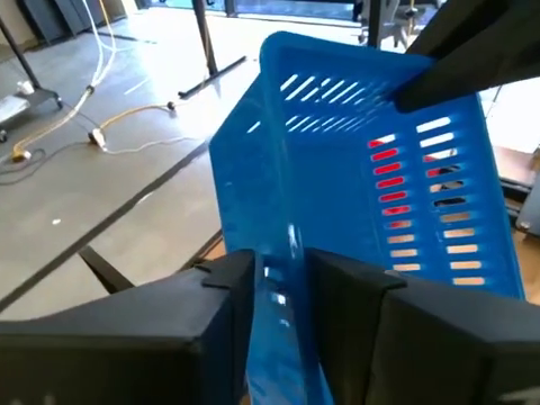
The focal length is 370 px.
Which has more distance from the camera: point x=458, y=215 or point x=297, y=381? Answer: point x=458, y=215
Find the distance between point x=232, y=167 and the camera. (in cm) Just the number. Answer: 13.1
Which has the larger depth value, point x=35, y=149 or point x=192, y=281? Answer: point x=35, y=149
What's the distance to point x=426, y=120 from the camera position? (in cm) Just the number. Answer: 17.8
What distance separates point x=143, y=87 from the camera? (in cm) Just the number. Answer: 281.6
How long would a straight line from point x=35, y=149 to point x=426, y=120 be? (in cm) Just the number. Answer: 278.5
